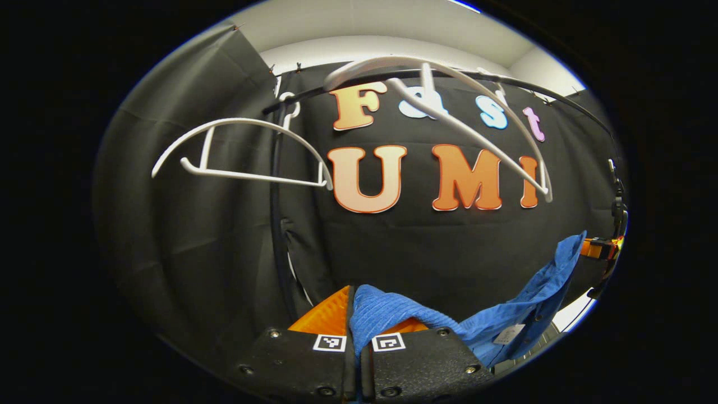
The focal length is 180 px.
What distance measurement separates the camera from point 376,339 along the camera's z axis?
65 mm

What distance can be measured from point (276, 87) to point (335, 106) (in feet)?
1.411

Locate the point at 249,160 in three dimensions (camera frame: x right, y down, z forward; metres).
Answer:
(-0.433, -0.199, 0.599)

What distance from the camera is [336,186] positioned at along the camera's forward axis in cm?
74.8

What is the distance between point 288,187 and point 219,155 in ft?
1.149

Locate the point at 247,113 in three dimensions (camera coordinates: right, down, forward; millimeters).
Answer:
(-470, -440, 554)

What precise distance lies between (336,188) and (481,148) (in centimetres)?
65.7

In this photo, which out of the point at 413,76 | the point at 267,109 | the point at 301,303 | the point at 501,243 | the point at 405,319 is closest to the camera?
the point at 405,319

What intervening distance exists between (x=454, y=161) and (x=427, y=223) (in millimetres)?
306

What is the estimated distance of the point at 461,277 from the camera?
2.202 ft

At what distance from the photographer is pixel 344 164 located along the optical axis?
727 millimetres

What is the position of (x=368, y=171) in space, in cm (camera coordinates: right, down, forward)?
(4.0, -15.2, 71.6)

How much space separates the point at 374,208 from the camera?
72.7 centimetres

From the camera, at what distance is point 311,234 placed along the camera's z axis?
80.6 centimetres

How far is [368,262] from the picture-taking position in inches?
29.99

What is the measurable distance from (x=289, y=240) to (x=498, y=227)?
931mm

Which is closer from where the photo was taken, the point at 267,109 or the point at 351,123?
the point at 267,109

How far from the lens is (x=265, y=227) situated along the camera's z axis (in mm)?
663

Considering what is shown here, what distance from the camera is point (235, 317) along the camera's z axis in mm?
384

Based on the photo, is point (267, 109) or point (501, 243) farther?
point (501, 243)

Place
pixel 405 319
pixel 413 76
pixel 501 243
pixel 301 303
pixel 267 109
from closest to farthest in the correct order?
pixel 405 319, pixel 413 76, pixel 267 109, pixel 501 243, pixel 301 303

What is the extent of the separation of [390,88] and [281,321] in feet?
4.315

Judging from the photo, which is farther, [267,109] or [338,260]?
[338,260]
